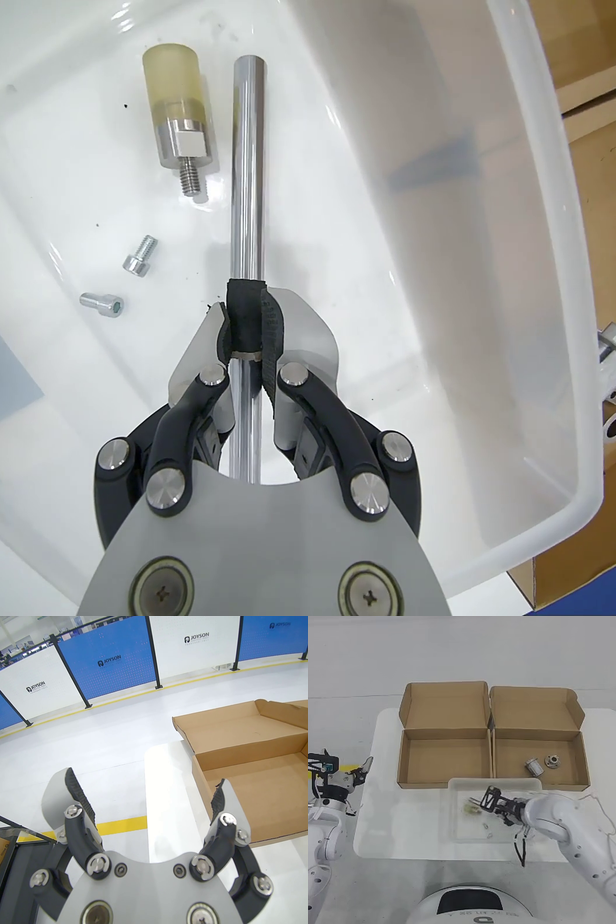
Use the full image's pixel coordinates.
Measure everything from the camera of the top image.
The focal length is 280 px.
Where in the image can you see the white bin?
(532, 234)

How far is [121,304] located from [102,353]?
35 mm

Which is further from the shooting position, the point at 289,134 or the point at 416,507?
the point at 289,134

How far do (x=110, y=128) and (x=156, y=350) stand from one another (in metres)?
0.124

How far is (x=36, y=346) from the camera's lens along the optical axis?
15.1cm

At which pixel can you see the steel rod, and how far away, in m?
(247, 174), 0.122 m

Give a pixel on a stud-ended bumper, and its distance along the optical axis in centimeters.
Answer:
(178, 116), 11.6 centimeters

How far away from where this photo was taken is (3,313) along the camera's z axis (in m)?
0.142

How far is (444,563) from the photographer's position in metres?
0.267

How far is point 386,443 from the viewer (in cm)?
7.5

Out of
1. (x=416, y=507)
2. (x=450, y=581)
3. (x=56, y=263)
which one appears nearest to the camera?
(x=416, y=507)

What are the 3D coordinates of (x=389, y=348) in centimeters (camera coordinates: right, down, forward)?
(5.1, 2.7, 18.9)

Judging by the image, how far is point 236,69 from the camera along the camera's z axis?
0.410 feet

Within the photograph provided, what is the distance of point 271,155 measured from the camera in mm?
145

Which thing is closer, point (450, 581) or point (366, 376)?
point (450, 581)

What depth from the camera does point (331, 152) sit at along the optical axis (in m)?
0.149

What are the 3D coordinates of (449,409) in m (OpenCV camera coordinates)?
(0.097, 0.071, 0.203)

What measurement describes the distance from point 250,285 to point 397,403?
0.142 metres

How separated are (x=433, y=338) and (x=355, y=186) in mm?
103

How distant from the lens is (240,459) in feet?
0.431
